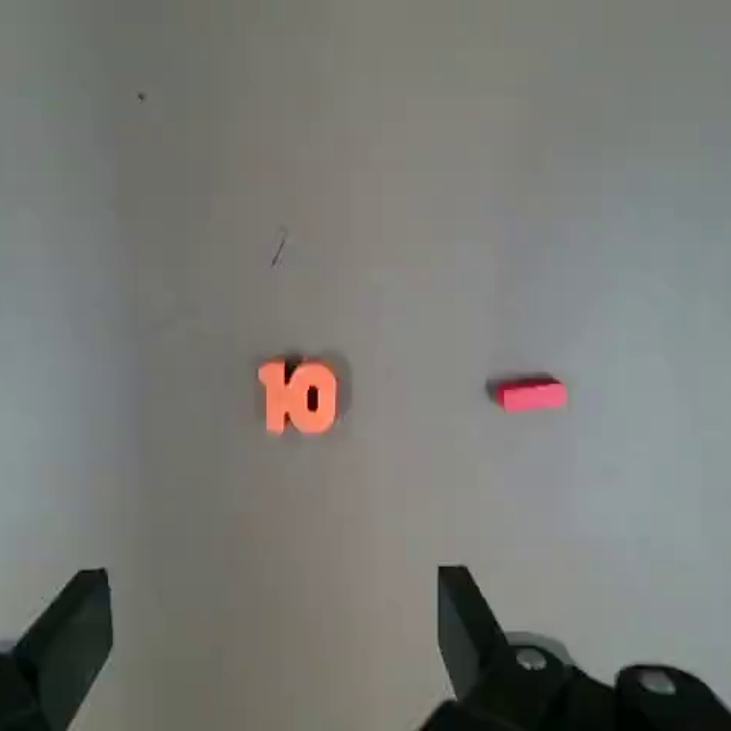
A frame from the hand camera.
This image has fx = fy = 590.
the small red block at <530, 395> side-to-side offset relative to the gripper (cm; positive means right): 12
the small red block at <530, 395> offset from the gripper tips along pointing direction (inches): 6
